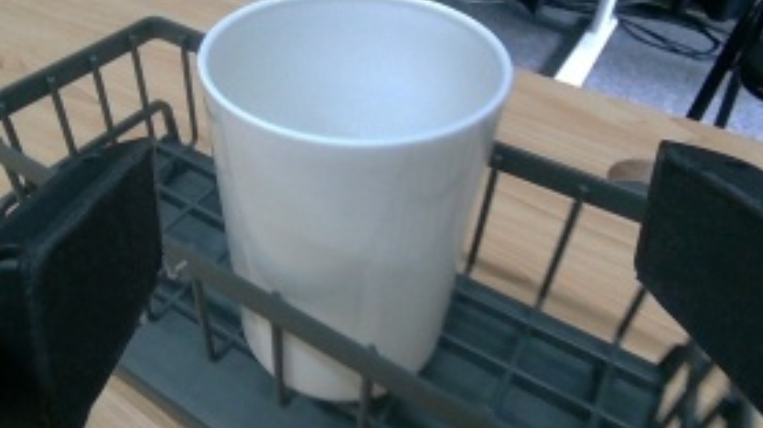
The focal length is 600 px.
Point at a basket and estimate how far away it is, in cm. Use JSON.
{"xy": [536, 399], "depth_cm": 19.6}
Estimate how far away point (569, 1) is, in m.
1.894
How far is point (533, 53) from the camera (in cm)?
165.2
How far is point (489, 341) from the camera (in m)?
0.211
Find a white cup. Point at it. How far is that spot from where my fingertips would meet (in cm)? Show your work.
Where the fingertips would meet: pixel (386, 179), depth ~ 11.2 cm
White cup: pixel (355, 75), depth ~ 18.2 cm
Ahead = object depth - fingertip depth = 18.2 - 11.2 = 7.0 cm
Right of the fingertips ~ -0.4 cm
Down from the fingertips ~ -2.8 cm
Straight-line distance = sqrt(ahead**2 + right**2 + down**2) = sqrt(7.0**2 + (-0.4)**2 + (-2.8)**2) = 7.5 cm
